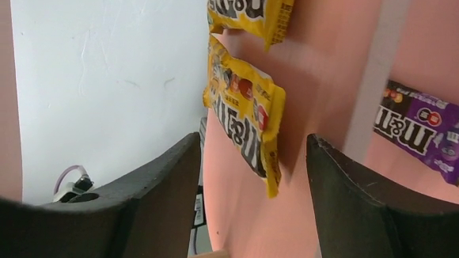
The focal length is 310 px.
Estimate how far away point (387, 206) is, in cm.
6.0
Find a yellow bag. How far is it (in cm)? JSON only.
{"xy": [241, 115], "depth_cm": 17.7}
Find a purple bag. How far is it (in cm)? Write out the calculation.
Pixel: (431, 132)
Edge pixels: (420, 161), (440, 101)
Size in pixels = √((440 - 420)² + (161 - 101)²) = 63 px
Real size ≈ 5.3 cm
Distance from the camera = focal length · real size / size in pixels = 310 · 5.3 / 63 = 26.1 cm
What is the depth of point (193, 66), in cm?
87.0
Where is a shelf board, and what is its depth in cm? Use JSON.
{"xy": [332, 28], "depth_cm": 13.7}
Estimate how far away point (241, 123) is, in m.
0.178
